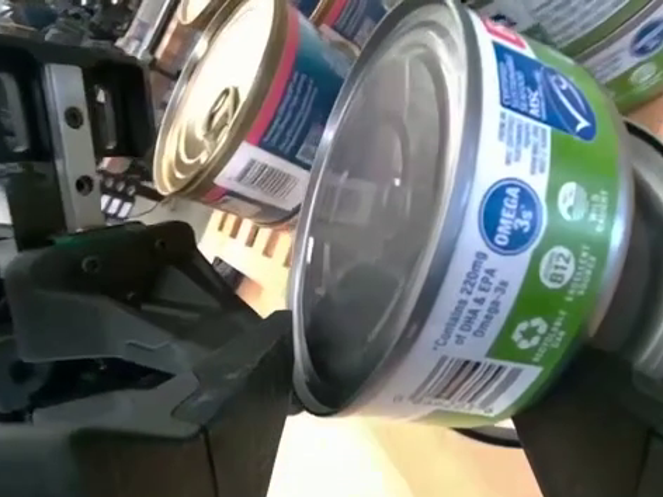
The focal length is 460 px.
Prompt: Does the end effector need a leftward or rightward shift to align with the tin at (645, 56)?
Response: right

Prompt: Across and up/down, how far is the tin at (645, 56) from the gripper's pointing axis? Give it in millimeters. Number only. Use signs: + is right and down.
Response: (65, -63)

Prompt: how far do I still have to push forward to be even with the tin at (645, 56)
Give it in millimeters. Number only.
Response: 36

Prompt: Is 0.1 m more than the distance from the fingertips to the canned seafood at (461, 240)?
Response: Yes.

